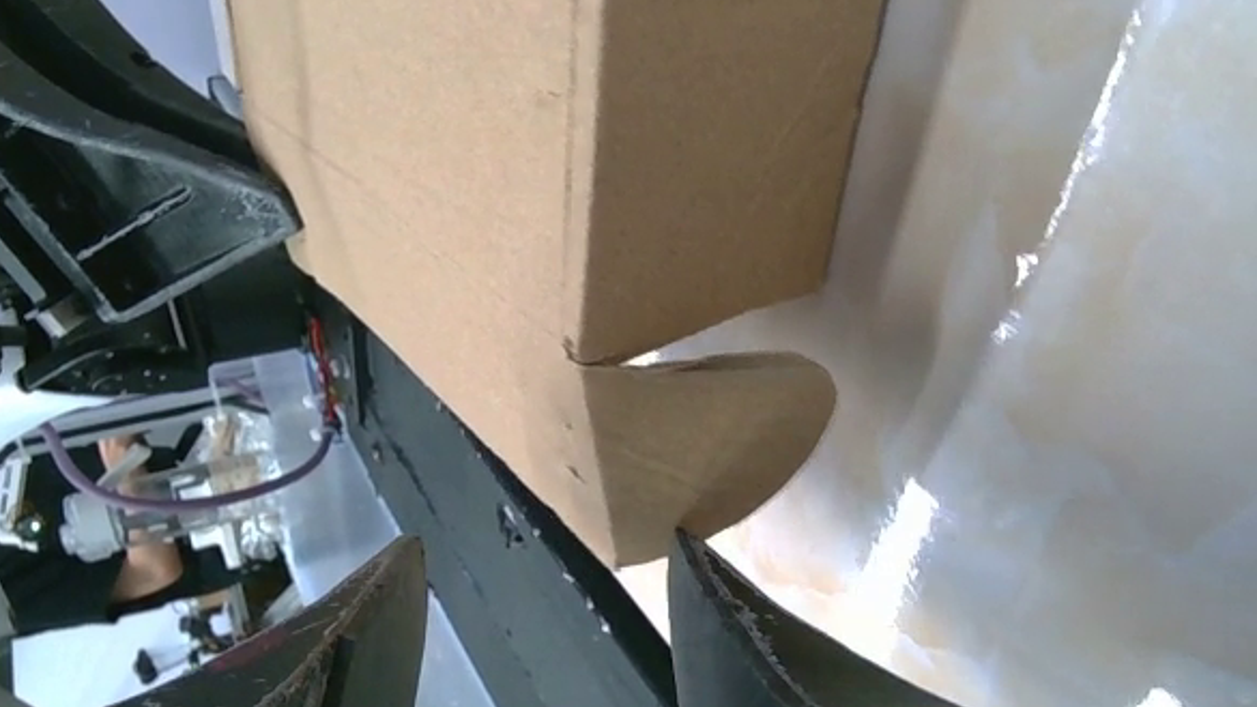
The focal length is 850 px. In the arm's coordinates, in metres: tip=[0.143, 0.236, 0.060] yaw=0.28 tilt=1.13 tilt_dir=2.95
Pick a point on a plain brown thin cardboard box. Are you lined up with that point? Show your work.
Plain brown thin cardboard box: at (557, 134)
Where the gripper would land if lowered vertically: (774, 485)
Error right in the picture ≈ 0.007 m, after correcting for the viewing angle (in raw pixels, the point is left of the landing spot)
Error up in the picture ≈ 0.071 m
Picture right, in the arm's axes = (cos(yaw), sin(yaw)) = (cos(0.28), sin(0.28)) = (0.961, 0.276)
Picture up, in the arm's axes = (-sin(yaw), cos(yaw)) = (-0.276, 0.961)
Move = error right × picture right + error up × picture up = 0.007 × (0.961, 0.276) + 0.071 × (-0.276, 0.961) = (-0.013, 0.070) m
Goal = tip + move = (0.143, 0.236) + (-0.013, 0.070) = (0.130, 0.306) m
Distance to move = √((-0.013)² + 0.070²) = 0.071 m
Lined up (within 0.02 m)? 0.071 ≥ 0.02, so no
